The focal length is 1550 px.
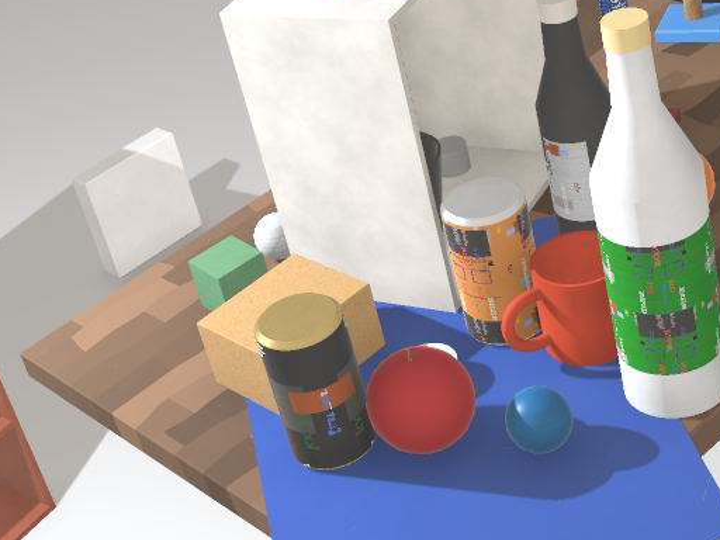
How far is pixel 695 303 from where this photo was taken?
107.1cm

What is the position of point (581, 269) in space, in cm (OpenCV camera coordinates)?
(17.4, -0.1, 122.6)

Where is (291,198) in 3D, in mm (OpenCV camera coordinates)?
(-57, -60, 1302)

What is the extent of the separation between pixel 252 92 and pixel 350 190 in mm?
113

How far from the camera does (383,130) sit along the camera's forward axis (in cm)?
120.5

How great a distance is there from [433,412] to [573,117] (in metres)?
0.279

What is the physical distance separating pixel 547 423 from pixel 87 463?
1.816m

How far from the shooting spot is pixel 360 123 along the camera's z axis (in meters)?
1.212

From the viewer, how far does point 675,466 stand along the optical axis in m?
1.083

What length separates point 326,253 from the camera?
1321mm

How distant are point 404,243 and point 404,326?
71mm

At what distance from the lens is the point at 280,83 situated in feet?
4.033

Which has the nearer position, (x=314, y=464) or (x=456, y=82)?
(x=314, y=464)

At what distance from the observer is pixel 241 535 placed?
2.537m

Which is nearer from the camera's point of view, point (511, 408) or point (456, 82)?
point (511, 408)

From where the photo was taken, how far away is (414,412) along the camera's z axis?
110.4 cm
